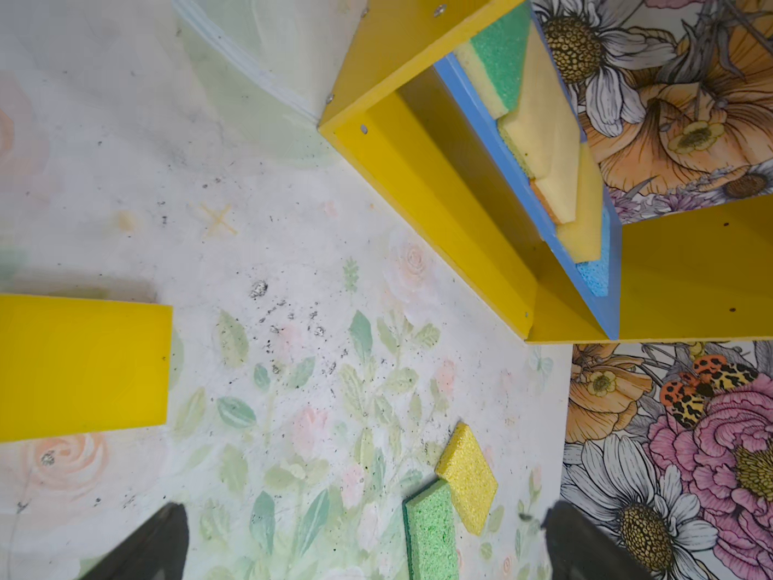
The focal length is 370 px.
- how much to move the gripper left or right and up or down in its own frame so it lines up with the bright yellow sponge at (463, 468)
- 0.127m to the right, 0.291m down
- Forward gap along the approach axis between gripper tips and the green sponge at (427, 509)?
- 0.219m
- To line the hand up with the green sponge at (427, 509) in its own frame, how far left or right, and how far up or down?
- 0.070m to the right, 0.281m down
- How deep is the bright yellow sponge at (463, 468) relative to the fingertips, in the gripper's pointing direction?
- 0.281m
